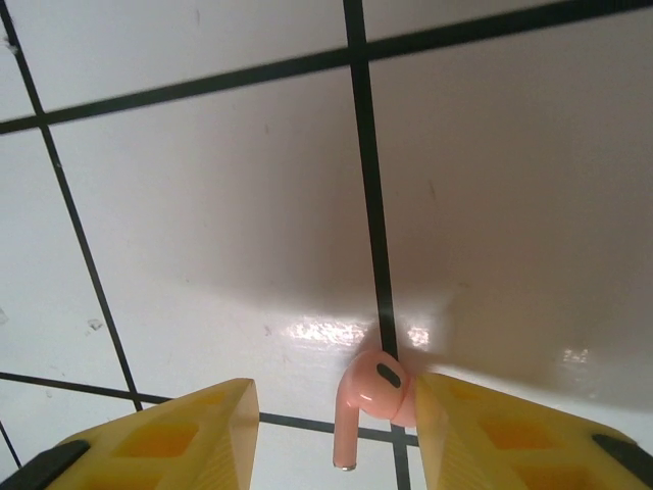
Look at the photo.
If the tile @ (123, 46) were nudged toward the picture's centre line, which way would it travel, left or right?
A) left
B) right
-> B
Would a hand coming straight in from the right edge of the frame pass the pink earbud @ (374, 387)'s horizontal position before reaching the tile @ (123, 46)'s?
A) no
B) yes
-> B
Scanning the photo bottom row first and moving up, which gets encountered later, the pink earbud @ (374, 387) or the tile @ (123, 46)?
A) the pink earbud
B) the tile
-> B
